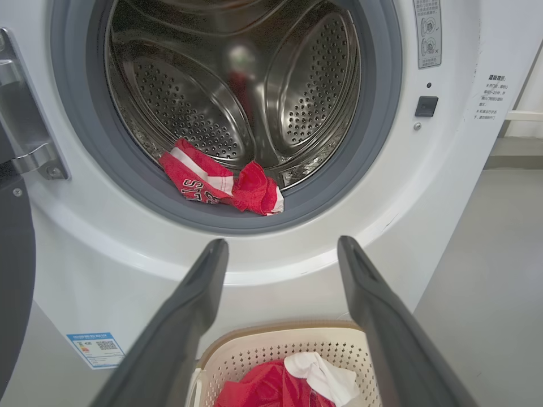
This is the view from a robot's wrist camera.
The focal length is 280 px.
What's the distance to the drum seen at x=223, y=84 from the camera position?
The depth is 614 mm.
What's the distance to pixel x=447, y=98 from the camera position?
The depth is 295 mm.
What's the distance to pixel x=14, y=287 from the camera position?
The depth is 256 mm.
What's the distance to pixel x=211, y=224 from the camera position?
The depth is 365 mm.
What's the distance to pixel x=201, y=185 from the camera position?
The depth is 363 mm.
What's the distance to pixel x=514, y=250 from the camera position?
The depth is 781 mm.
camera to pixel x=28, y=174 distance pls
299 mm.
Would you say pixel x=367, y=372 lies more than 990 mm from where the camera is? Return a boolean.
False
